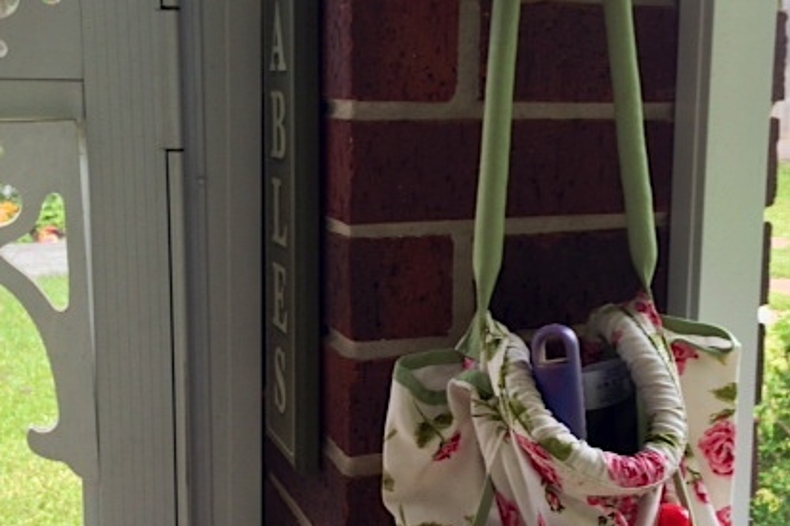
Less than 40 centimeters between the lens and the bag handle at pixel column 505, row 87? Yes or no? No
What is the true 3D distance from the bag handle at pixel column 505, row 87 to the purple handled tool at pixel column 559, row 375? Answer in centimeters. 15.7 centimeters
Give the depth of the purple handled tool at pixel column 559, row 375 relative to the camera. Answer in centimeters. 90.7 centimeters
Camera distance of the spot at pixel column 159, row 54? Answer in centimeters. 113.9 centimeters
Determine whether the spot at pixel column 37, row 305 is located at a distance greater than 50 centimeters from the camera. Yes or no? Yes
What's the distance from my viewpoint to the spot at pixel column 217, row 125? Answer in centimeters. 114.4 centimeters
